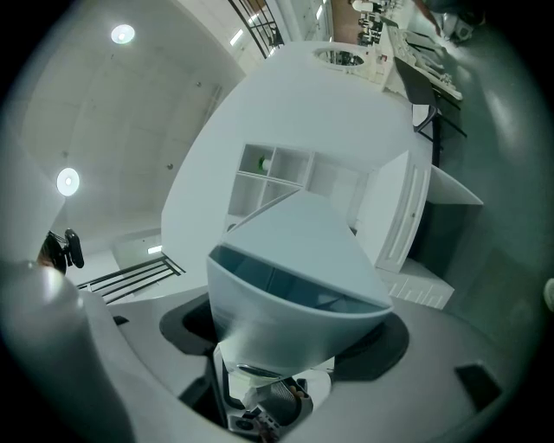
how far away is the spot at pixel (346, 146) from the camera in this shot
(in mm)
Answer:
786 mm
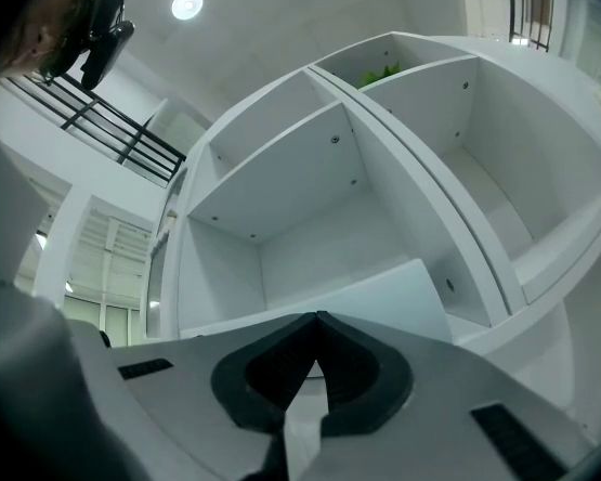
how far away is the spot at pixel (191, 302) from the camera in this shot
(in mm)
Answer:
281 mm
